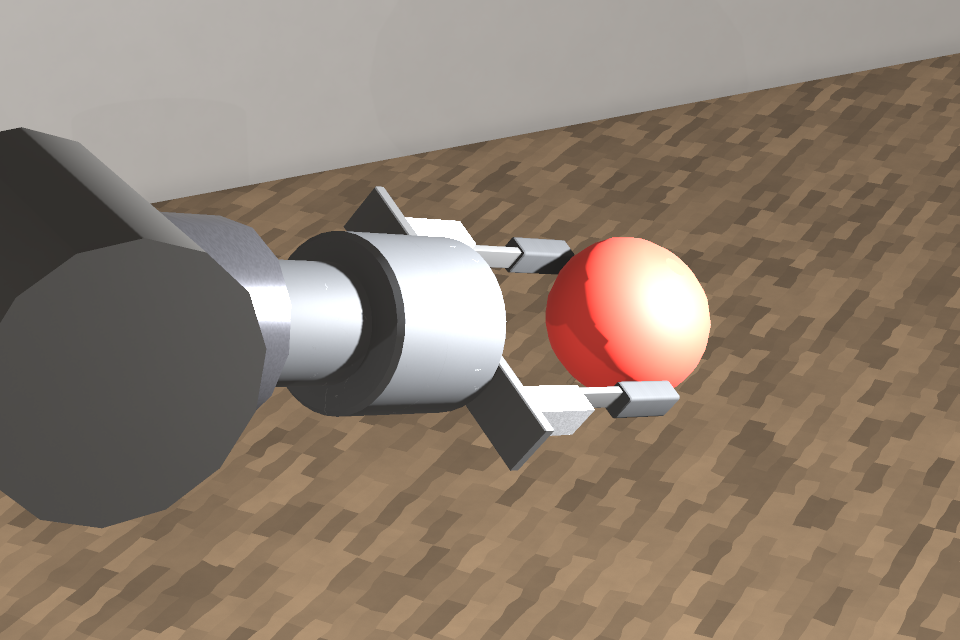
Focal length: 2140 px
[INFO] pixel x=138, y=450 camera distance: 67.2cm
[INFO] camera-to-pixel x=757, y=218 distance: 337.8cm
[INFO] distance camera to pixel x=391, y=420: 278.1cm
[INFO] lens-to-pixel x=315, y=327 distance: 76.2cm
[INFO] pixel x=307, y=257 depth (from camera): 81.0cm
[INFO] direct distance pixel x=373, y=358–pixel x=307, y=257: 5.1cm
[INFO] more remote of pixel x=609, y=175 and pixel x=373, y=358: Pixel x=609, y=175
